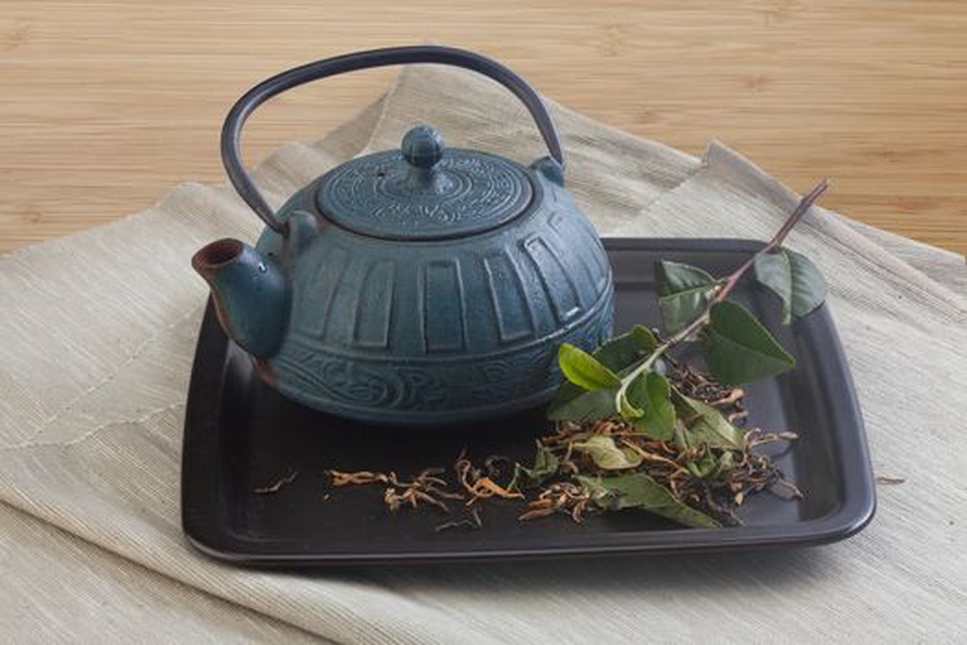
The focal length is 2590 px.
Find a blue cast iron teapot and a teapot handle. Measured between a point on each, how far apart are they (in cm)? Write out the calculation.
Blue cast iron teapot: at (413, 271), depth ≈ 101.5 cm
Teapot handle: at (350, 67), depth ≈ 108.0 cm
Offset across the image ≈ 9.1 cm
Depth offset = 108.0 - 101.5 = 6.5 cm
Distance = √(offset across the image² + depth offset²) = √(9.1² + 6.5²) = 11.2 cm
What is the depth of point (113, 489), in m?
1.042
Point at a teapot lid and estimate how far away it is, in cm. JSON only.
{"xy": [424, 190], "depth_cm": 103.4}
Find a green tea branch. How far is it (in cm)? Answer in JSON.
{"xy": [728, 286], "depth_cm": 108.4}
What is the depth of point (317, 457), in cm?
104.0
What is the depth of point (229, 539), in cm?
98.5
